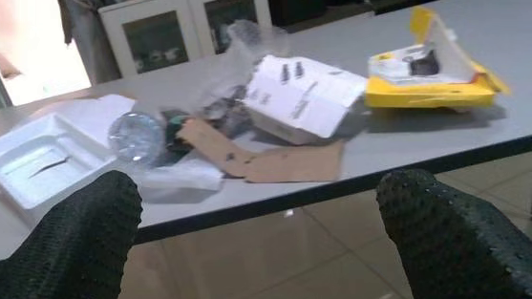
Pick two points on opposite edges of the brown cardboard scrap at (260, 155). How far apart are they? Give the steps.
Physical size: about 14.1 cm
Endpoints: (193, 145), (339, 168)
Size in the image = sqrt((339 - 193)^2 + (168 - 145)^2) = 148 px
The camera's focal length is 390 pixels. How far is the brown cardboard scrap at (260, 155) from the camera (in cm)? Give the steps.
Depth = focal length * physical size / size in the image = 390 * 14.1 / 148 = 37.2 cm
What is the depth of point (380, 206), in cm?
10.2
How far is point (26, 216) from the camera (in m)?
0.37
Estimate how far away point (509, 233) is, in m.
0.07
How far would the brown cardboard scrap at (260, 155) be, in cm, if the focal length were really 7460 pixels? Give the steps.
Depth = focal length * physical size / size in the image = 7460 * 14.1 / 148 = 710.7 cm
